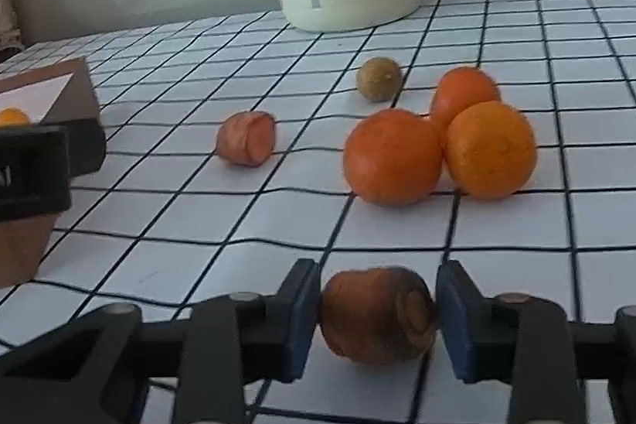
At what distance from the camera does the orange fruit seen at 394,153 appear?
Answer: roughly 227 mm
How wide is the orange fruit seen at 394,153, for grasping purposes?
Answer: roughly 40 mm
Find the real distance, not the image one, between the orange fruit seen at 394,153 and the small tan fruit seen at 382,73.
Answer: roughly 117 mm
